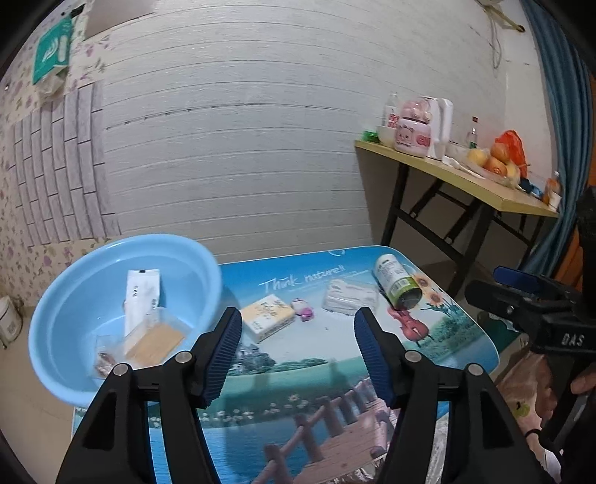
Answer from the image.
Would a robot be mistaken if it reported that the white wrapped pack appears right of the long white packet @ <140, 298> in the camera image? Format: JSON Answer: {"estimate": "no"}
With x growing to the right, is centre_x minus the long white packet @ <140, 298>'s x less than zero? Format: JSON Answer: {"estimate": "no"}
